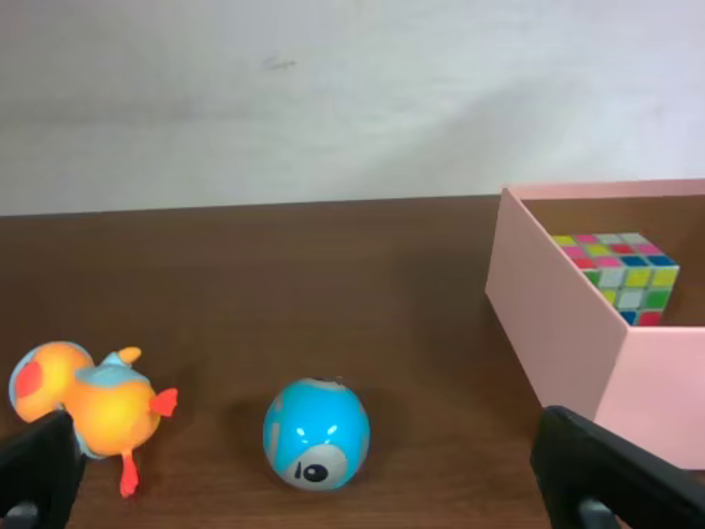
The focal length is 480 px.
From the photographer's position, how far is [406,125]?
582 millimetres

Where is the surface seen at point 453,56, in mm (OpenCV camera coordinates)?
(112, -234, 546)

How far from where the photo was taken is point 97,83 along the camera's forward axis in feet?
1.718

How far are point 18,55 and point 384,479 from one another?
0.578 meters

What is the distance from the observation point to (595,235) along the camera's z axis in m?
0.408

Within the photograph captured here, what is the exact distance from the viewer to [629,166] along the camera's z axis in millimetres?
634

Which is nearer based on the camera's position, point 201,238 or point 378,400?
point 378,400

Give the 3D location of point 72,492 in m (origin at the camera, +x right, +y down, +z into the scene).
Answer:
(-0.055, 0.045, 0.089)

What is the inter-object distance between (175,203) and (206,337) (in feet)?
0.933

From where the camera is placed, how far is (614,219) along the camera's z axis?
0.406 m

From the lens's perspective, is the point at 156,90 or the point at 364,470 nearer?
the point at 364,470

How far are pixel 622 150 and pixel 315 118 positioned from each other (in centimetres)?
38.5

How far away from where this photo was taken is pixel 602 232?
412mm

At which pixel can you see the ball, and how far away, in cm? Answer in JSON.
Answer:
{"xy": [316, 432], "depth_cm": 24.0}

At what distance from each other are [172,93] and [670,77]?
0.577 metres

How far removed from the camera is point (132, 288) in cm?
44.5

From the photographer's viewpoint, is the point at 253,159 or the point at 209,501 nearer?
the point at 209,501

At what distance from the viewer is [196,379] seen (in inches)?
13.48
